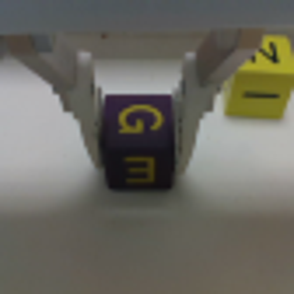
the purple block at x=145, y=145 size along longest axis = 47mm
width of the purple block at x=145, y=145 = 33mm
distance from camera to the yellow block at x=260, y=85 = 207mm
